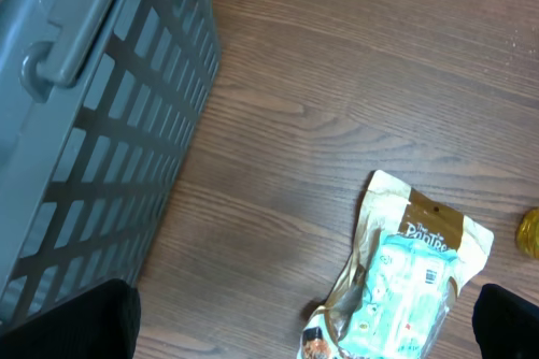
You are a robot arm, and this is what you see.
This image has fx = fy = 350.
Operator: From the wrist camera, does the teal snack bag at [407, 284] show up left or right of the gripper?
Robot: Right
Operator: Are the gripper fingertips closer than 60 millimeters to the grey slatted basket at [62, 111]?
Robot: No
Operator: would 90 millimeters of forward travel leave the gripper short of the teal snack bag at [407, 284]
Robot: Yes
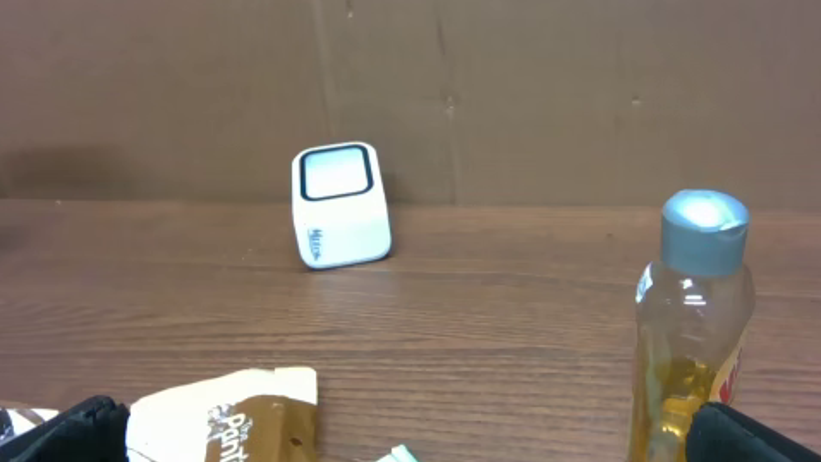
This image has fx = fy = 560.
Operator: From the wrist camera, does the scanner at [342, 203] show up left or right of the gripper?
Robot: Left
Operator: would 1000 millimeters of forward travel leave the gripper short of the scanner at [342, 203]
Robot: No
